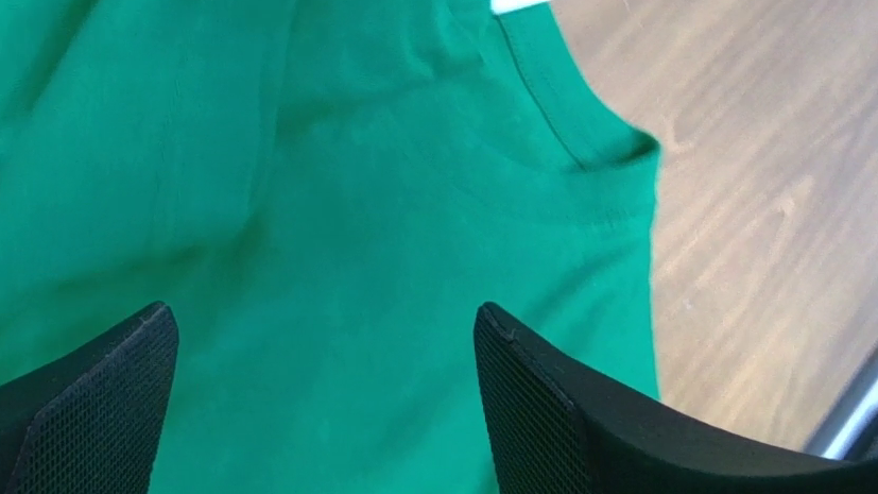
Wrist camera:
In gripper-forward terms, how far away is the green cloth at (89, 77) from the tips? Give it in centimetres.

Close to 6 cm.

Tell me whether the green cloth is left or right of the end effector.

Left, as far as I can tell.

